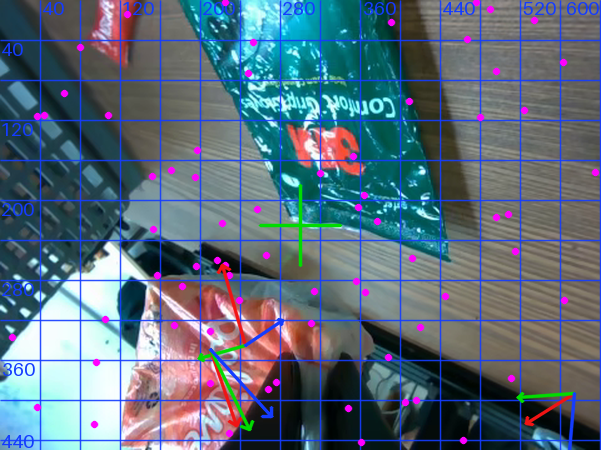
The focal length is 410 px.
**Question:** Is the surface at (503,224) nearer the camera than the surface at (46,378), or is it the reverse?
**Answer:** the surface at (503,224)

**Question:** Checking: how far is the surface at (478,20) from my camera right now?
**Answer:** approx. 0.144 m

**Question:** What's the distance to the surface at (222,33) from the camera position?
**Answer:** approx. 0.215 m

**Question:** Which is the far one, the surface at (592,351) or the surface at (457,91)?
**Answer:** the surface at (592,351)

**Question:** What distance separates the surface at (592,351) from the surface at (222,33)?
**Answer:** approx. 0.290 m

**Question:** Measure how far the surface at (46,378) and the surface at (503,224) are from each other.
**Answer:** approx. 2.942 m

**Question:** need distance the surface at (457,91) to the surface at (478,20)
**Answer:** approx. 0.032 m

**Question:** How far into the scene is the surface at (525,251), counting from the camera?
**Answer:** approx. 0.217 m

